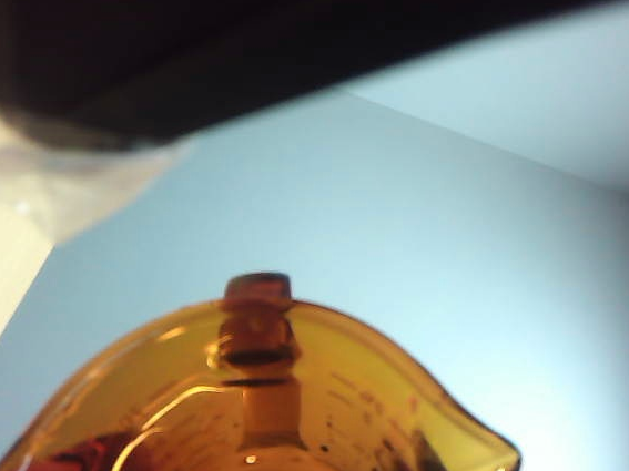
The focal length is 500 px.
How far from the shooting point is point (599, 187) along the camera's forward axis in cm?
252.4

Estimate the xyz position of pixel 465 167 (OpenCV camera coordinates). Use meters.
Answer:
(0.717, -0.321, 2.396)

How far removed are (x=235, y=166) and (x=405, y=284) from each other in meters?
0.837

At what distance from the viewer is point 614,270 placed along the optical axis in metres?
2.275

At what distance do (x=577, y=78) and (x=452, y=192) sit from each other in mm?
673

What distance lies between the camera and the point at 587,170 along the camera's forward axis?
97.74 inches

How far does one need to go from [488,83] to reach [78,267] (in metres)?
1.798

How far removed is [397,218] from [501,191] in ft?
1.919

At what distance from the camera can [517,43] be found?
6.566 feet

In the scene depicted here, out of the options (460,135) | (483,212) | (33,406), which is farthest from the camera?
(460,135)

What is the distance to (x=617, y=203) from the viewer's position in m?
2.482

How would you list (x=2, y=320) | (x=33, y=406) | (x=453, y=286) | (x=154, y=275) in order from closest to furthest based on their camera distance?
(x=2, y=320) < (x=33, y=406) < (x=154, y=275) < (x=453, y=286)

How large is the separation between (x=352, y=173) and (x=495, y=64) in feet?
2.429

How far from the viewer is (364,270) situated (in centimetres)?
199.4

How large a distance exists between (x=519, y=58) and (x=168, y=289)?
1646mm

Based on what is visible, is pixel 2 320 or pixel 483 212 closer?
pixel 2 320

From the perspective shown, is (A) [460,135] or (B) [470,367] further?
(A) [460,135]

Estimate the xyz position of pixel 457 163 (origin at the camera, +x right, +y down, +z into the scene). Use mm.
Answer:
(680, -343, 2396)

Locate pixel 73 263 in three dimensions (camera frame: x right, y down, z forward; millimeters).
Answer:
(-813, 94, 1721)

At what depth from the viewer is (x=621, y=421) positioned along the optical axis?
1.929 metres

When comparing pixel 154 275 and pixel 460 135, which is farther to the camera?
pixel 460 135

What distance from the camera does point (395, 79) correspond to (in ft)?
7.561

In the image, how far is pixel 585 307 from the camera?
215.3 centimetres
